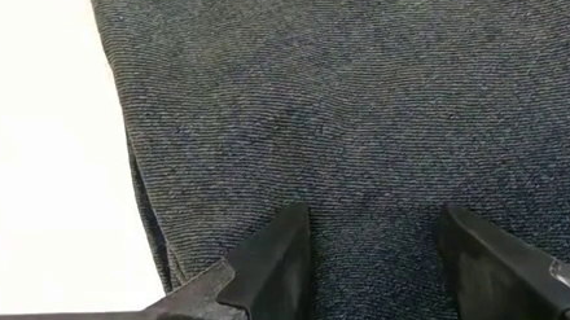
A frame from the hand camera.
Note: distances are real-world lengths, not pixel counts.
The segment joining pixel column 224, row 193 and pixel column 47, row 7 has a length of 96mm.
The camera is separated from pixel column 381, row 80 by 117mm.
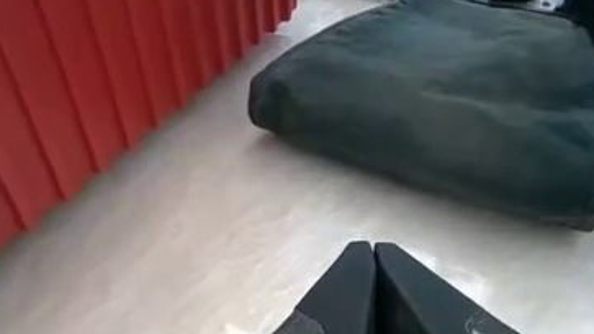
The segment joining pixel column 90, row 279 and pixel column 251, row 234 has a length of 103mm.
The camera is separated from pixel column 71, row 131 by 341mm.
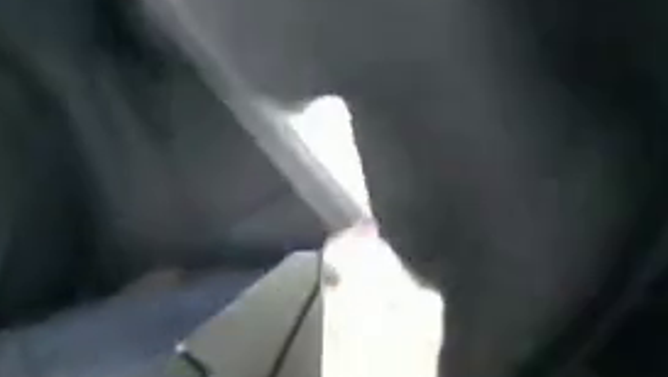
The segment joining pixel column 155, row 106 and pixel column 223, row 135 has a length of 79mm.
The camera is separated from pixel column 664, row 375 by 72mm.
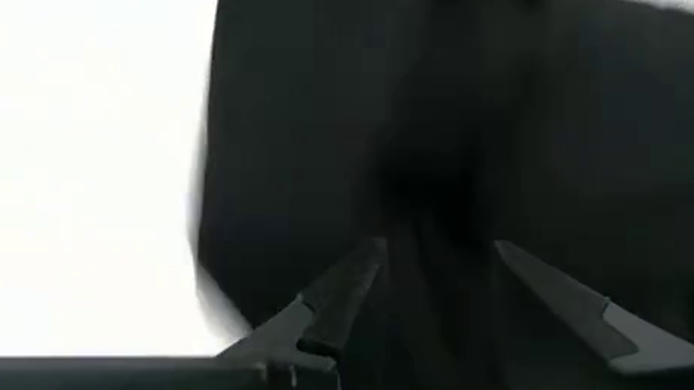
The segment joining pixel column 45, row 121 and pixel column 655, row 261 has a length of 282mm.
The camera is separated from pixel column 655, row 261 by 215mm.
